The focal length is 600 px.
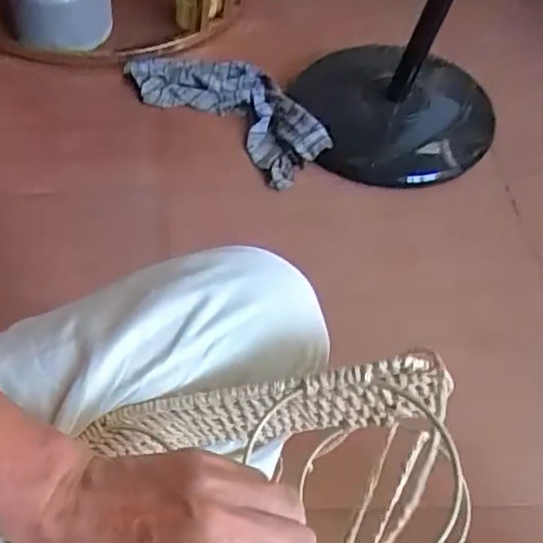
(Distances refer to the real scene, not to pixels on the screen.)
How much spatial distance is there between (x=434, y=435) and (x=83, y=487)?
0.186 metres

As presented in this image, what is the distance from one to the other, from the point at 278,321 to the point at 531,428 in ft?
2.112

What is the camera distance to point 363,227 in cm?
110.5

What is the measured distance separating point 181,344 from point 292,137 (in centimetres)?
86.8

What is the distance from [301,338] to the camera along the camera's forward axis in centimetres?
40.2

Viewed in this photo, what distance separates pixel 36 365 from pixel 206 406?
0.116 metres

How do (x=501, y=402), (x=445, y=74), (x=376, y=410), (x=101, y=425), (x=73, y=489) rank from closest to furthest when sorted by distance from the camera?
(x=73, y=489) < (x=101, y=425) < (x=376, y=410) < (x=501, y=402) < (x=445, y=74)

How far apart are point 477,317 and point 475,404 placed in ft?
0.431

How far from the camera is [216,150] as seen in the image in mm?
1228

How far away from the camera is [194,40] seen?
133.0 centimetres

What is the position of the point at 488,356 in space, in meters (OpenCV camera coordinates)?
(0.294, 0.135, 0.962)

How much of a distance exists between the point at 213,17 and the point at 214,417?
1.202 metres

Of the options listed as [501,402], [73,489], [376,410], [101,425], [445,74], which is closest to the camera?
[73,489]

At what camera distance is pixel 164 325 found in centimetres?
37.6

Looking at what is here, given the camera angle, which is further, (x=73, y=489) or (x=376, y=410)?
(x=376, y=410)

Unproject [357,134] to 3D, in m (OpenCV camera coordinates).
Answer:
(0.144, -0.254, 1.334)

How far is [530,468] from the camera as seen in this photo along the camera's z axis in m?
0.888

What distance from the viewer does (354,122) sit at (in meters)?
1.308

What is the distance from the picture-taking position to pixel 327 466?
814 millimetres

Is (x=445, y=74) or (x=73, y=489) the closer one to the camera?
(x=73, y=489)

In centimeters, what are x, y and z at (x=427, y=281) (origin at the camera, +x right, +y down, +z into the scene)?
(22.0, 2.9, 101.9)

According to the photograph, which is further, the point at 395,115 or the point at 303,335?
the point at 395,115

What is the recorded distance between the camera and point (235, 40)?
1.428 metres
